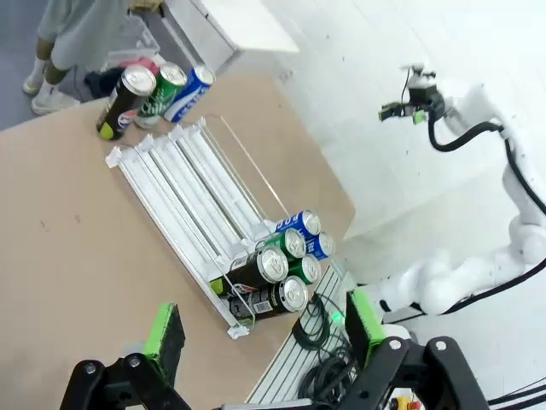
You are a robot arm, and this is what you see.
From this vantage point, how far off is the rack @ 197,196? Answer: 572mm
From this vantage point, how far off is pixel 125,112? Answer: 431mm
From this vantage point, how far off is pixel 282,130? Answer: 916mm
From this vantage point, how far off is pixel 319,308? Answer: 936mm
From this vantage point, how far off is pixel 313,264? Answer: 525mm
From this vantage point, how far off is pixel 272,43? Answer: 1221mm
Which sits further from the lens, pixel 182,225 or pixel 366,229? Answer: pixel 366,229
